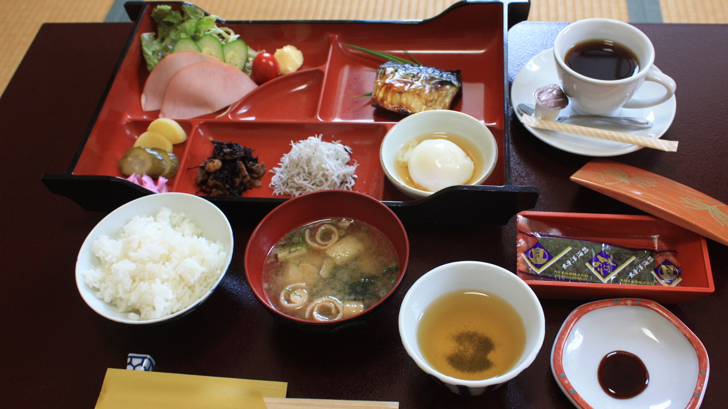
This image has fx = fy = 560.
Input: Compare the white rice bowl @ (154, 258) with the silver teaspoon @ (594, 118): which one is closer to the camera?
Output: The white rice bowl
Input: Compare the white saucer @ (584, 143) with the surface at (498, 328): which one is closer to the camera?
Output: The surface at (498, 328)
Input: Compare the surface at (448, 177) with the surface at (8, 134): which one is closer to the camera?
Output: The surface at (448, 177)
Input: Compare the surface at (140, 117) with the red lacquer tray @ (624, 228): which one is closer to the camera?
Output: The red lacquer tray @ (624, 228)
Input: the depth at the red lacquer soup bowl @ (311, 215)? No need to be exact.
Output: 42 cm
